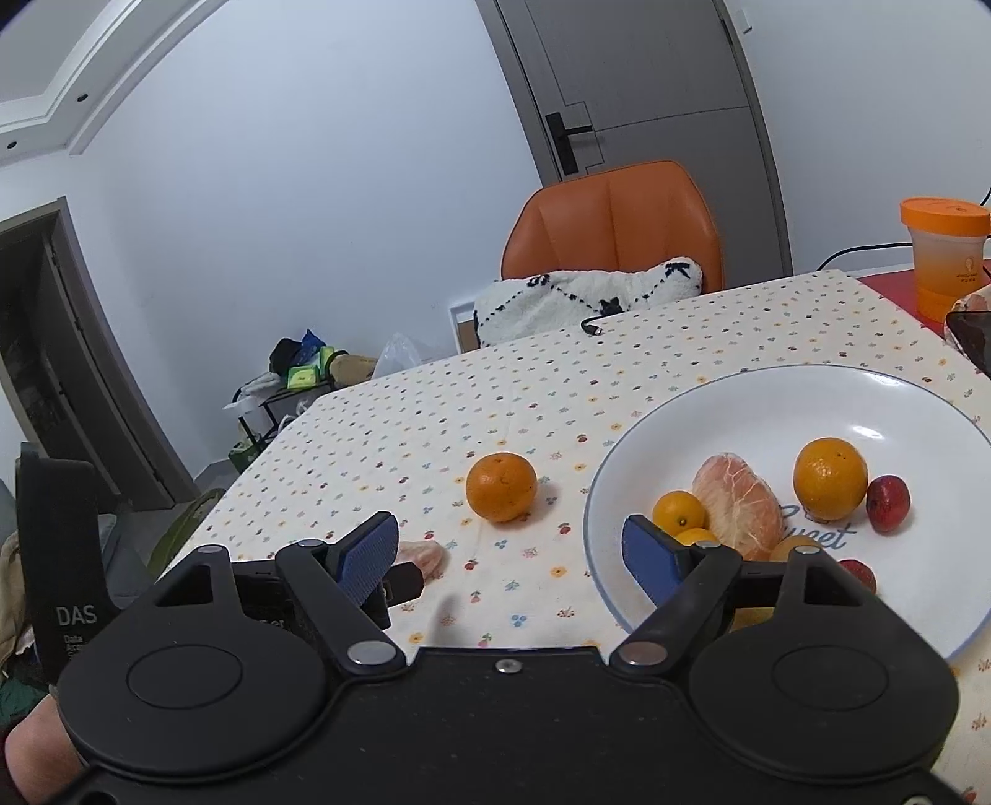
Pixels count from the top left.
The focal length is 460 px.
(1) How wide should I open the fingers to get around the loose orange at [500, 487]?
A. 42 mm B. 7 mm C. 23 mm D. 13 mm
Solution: A. 42 mm
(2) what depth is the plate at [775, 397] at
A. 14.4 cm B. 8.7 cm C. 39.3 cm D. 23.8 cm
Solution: D. 23.8 cm
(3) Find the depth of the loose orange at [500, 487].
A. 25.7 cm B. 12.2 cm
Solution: A. 25.7 cm
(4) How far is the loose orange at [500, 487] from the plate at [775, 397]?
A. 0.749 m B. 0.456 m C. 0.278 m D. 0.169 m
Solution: D. 0.169 m
